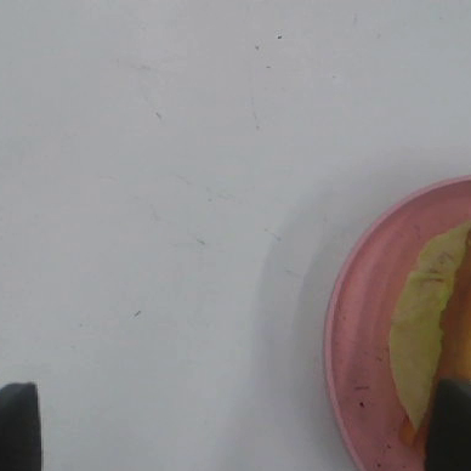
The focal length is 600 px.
1. Would moving the gripper 100 mm in its pointing direction leave it still before the pink plate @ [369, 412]? Return JSON.
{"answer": true}
2. Compute the lateral displacement of the pink plate from the center of the fingertips. In millimetres, please. Return JSON. Count right as positive.
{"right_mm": 76}
